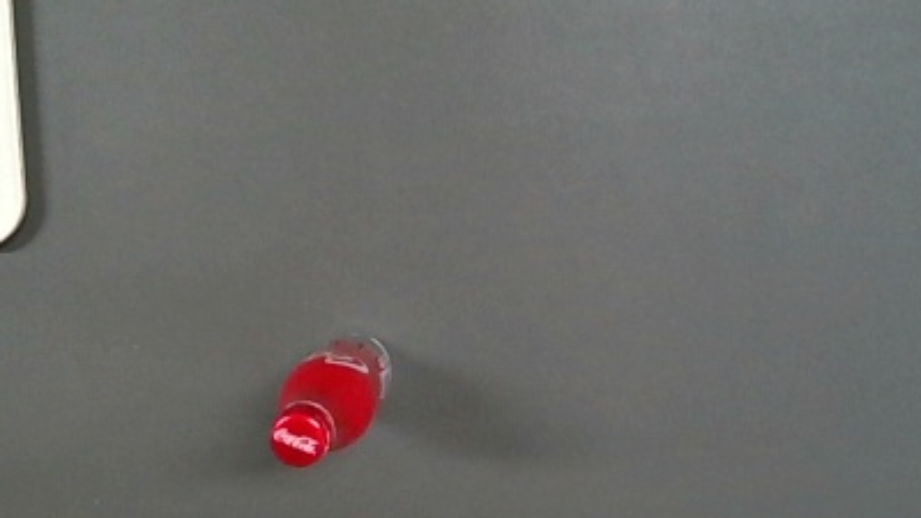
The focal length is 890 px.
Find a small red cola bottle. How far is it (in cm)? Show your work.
Position in the image: (332, 397)
Edge pixels: (286, 379), (372, 422)
Size in the image = sqrt((372 - 286)^2 + (422 - 379)^2) = 96 px
True size ≈ 5.3 cm
Depth = focal length * true size / size in the image = 890 * 5.3 / 96 = 49.1 cm
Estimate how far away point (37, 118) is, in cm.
58.5
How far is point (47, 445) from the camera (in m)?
0.621
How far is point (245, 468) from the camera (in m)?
0.621
